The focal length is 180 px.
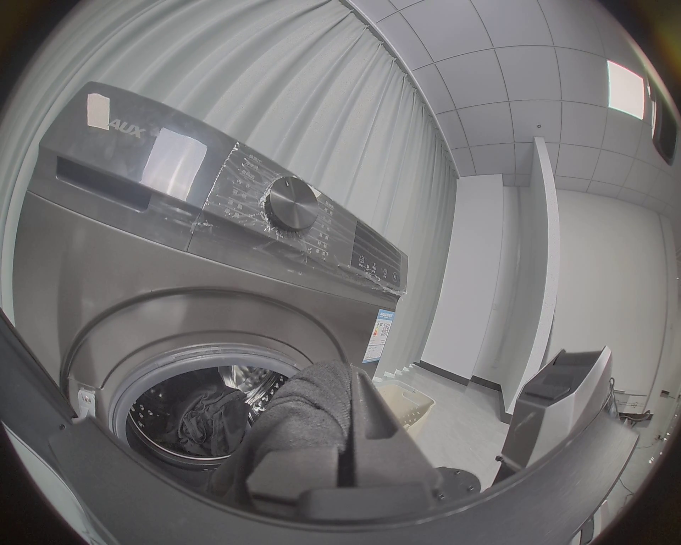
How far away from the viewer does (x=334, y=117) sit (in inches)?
32.09

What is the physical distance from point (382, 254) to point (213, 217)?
261mm

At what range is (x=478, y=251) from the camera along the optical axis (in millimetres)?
2096

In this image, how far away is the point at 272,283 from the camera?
0.631 ft

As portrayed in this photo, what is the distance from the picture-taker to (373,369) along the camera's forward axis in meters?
0.362

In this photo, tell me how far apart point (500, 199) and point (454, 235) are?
90.9 centimetres

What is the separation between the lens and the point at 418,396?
73.7cm

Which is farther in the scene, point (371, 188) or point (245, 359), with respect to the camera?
point (371, 188)

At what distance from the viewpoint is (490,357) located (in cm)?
178.4

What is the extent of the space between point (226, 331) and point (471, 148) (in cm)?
306.9

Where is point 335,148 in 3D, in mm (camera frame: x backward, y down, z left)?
(-847, -640, 20)

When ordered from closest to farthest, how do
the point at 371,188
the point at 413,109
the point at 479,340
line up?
the point at 371,188
the point at 413,109
the point at 479,340

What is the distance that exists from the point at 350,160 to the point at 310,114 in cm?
32.8

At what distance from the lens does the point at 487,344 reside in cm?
183.7

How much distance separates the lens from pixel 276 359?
215mm

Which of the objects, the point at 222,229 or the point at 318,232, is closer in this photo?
the point at 222,229

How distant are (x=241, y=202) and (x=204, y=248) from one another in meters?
0.054

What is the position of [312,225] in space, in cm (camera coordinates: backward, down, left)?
(-21.3, -5.4, 3.1)

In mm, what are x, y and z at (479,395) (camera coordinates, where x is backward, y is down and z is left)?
(-1481, 1371, -1559)

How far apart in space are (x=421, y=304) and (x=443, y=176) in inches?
64.37

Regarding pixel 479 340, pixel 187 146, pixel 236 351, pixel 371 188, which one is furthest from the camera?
pixel 479 340

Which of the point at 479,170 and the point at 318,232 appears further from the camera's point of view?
the point at 479,170

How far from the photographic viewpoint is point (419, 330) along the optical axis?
196.1 cm
